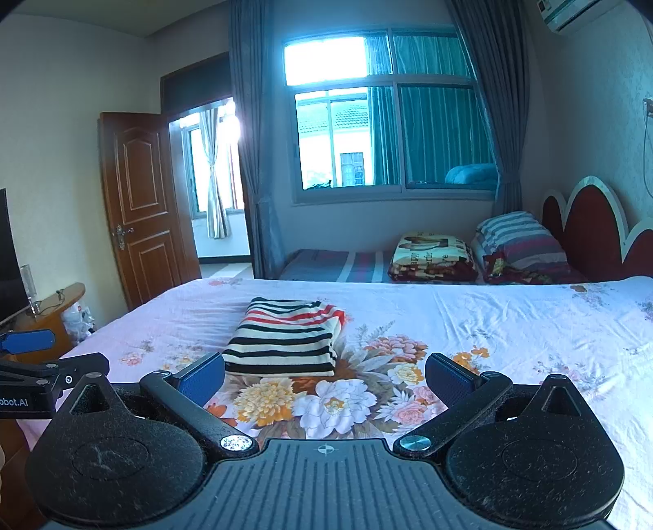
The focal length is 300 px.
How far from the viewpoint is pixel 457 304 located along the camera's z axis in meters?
0.698

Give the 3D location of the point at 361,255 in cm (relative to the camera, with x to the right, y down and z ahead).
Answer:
(24.1, -18.5, 220.5)

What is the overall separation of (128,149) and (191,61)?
1.011m

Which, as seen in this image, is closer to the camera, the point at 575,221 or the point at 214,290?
the point at 214,290

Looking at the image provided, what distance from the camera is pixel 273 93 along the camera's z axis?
202.0 centimetres

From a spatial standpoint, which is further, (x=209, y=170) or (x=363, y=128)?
(x=209, y=170)

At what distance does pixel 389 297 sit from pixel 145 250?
2221 mm

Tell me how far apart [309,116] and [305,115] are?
1.21 inches

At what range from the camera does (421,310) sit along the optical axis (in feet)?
2.255

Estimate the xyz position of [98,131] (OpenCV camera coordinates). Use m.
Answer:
(-1.801, -1.167, 1.657)

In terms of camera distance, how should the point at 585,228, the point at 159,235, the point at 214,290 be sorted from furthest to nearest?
the point at 159,235 > the point at 585,228 > the point at 214,290

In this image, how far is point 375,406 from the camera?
1.336 ft

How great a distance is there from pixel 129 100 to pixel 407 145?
7.949 feet

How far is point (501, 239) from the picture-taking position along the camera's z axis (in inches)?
64.34

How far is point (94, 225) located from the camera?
5.867 ft

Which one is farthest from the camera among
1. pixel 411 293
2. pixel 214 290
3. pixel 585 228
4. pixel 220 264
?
pixel 220 264

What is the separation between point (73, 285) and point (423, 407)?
2.316 metres

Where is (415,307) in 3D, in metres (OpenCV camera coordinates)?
(0.208, 0.064, 0.708)

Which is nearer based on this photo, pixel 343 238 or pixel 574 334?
pixel 574 334

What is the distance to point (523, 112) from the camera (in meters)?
1.701

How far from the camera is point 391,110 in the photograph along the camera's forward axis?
2.089 metres

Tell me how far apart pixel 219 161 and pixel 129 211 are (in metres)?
2.231

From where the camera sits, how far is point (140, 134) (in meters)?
2.006
